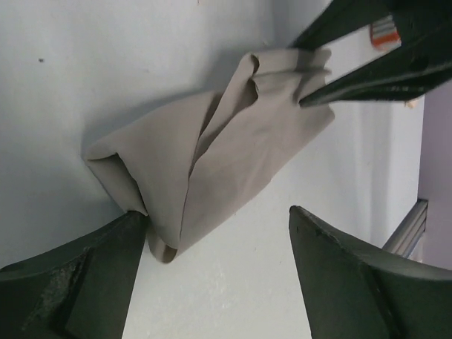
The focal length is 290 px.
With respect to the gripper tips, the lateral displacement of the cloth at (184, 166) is 0.6in left.
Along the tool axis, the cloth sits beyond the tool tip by 0.9in.
